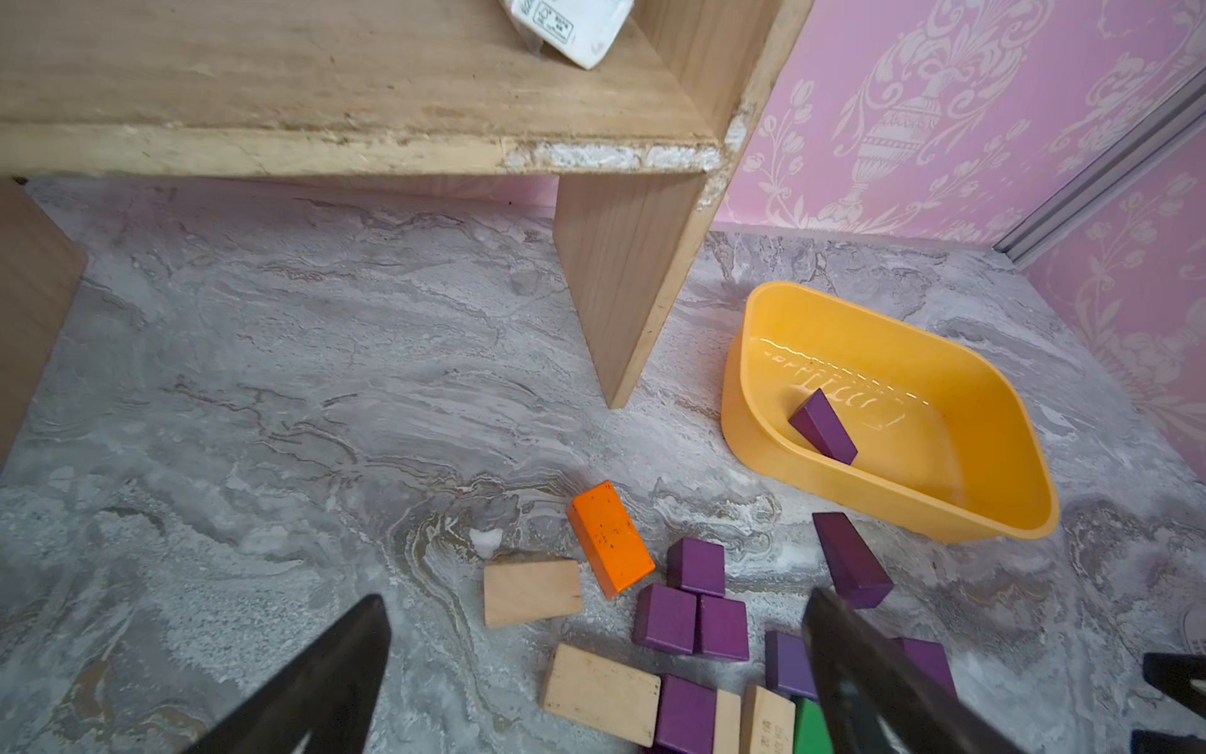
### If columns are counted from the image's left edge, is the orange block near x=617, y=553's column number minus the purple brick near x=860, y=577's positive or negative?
Negative.

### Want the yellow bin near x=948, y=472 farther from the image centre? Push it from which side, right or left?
Left.

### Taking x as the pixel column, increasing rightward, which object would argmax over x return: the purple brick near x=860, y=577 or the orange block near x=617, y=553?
The purple brick.

